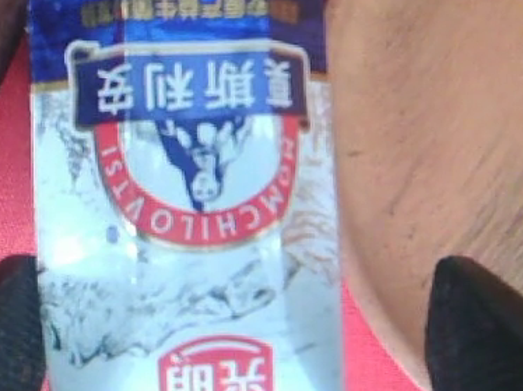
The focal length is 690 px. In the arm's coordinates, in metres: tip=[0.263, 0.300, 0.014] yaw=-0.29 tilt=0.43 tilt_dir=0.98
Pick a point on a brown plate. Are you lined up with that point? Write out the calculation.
Brown plate: at (508, 11)
Where the gripper would land: (245, 307)
Gap right in the image ≈ 0.066 m
Gap up in the image ≈ 0.060 m
Image right, in the arm's axes = (cos(yaw), sin(yaw)) = (cos(-0.29), sin(-0.29)) = (0.958, -0.286)
Image up, in the arm's axes = (-sin(yaw), cos(yaw)) = (0.286, 0.958)
Move = gap right · image right + gap up · image up = 0.066 · (0.958, -0.286) + 0.060 · (0.286, 0.958) = (0.080, 0.039) m
New position = tip + move = (0.263, 0.300) + (0.080, 0.039) = (0.343, 0.339) m
Length of the move = √(0.080² + 0.039²) = 0.089 m
Lined up (within 0.02 m)? 0.089 ≥ 0.02, so no
